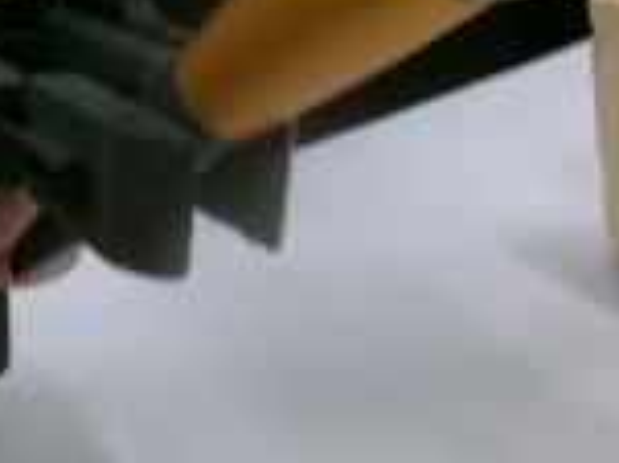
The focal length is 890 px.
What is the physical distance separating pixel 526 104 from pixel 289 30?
0.458m

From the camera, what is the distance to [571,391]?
1.012 feet

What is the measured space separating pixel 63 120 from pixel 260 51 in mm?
43

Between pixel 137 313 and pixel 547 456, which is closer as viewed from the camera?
pixel 547 456

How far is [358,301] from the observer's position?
383mm

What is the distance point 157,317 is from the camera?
40.2cm

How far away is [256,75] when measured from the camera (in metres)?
0.113

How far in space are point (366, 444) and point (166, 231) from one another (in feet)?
0.630

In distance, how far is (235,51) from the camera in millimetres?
113

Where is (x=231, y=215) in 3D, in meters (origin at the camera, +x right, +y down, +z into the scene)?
(-0.014, -0.003, 0.150)

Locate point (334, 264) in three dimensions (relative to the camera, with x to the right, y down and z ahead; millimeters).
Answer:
(10, 15, 414)

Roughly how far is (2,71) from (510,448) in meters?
0.203

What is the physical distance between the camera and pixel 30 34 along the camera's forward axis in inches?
7.74

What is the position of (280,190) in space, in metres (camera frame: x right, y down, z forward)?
(-0.005, -0.006, 0.142)

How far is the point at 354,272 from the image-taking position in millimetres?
405

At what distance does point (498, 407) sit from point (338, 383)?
0.192 feet

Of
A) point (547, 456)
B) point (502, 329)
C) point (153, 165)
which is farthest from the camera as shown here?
point (502, 329)

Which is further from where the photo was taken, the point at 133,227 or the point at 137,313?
the point at 137,313

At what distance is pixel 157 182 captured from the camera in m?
0.125

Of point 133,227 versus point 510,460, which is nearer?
point 133,227

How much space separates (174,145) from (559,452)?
202 millimetres

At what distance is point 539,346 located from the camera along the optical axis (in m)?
0.333

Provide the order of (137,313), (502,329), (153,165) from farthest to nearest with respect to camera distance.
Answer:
(137,313) → (502,329) → (153,165)
